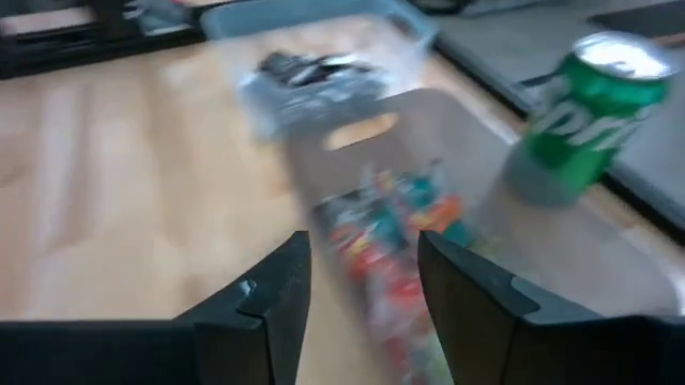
[request] left/right distance from the fingertips to the can at (578, 112)
(a) left: 0.143 m
(b) right: 0.143 m
[reply] (b)
[request] left/right distance from the fingertips to the grey basket at (439, 139)
(a) right: 0.072 m
(b) left: 0.072 m
[reply] (a)
[request] What's the forward offset of the grey basket at (439, 139) from the fingertips along the tool axis?
(a) 0.292 m
(b) 0.653 m
(c) 0.195 m
(d) 0.437 m
[reply] (c)
[request] How far in front of the tool tip does the can at (578, 112) sit along the gripper's axis, ignoring sideways offset?
(a) 0.450 m
(b) 0.132 m
(c) 0.299 m
(d) 0.198 m
[reply] (b)
[request] Please tell me how far I should go up or down in the gripper frame to center on the can at (578, 112).
(a) up: 0.024 m
(b) down: 0.024 m
[reply] (a)
